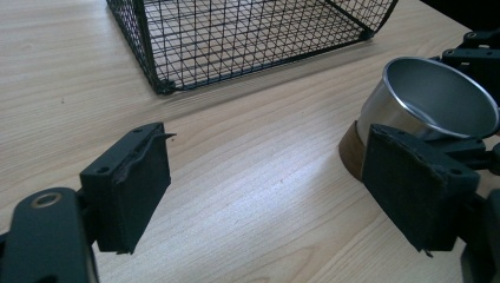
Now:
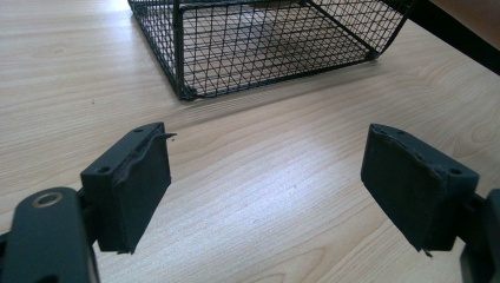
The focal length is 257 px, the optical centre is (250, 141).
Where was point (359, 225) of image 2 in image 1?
[351, 220]
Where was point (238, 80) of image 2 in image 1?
[220, 69]
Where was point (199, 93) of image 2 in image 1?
[177, 86]
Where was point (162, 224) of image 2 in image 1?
hidden
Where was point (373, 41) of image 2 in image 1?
[366, 19]
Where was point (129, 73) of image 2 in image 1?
[102, 68]
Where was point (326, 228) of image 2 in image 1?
[314, 225]
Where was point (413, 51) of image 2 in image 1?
[411, 27]
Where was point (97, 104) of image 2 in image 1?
[67, 103]
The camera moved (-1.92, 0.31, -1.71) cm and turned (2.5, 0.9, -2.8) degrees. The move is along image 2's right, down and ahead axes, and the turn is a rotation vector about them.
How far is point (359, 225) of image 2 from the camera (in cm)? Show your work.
In image 1: (351, 220)
Lens distortion: small
Without the rotation = (351, 220) rotated by (-2.5, -0.9, 2.8) degrees = (344, 237)
Disparity in x = 344 - 359 = -15 px
Pixels from centre = 344 - 250 = 94 px
Depth = (focal length * move right - pixels from centre * move ahead) / disparity = (257 * (-1.92) - 94 * (-1.71)) / (-15) = (-493.44 - (-160.74)) / (-15) = -332.7 / (-15) = 22.2 cm
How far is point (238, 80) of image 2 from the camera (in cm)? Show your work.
In image 1: (220, 69)
Lens distortion: small
Without the rotation = (220, 69) rotated by (-2.5, -0.9, 2.8) degrees = (220, 79)
Disparity in x = 220 - 238 = -18 px
Pixels from centre = 220 - 250 = -30 px
Depth = (focal length * move right - pixels from centre * move ahead) / disparity = (257 * (-1.92) - (-30) * (-1.71)) / (-18) = (-493.44 - 51.3) / (-18) = -544.74 / (-18) = 30.3 cm
